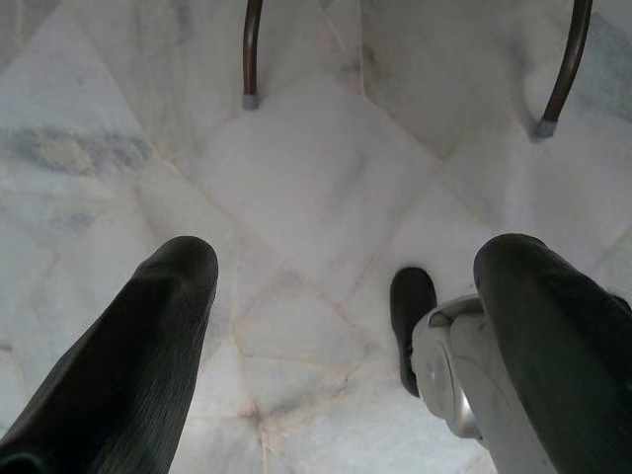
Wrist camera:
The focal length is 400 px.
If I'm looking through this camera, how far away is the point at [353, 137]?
Roughly 25.1 in
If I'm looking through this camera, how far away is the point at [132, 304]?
Roughly 2.8 in
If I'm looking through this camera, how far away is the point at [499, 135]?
Roughly 24.5 in
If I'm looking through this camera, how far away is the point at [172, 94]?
Roughly 26.4 in
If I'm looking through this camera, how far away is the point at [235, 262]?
Roughly 25.1 in
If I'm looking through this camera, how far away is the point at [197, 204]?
Roughly 25.6 in
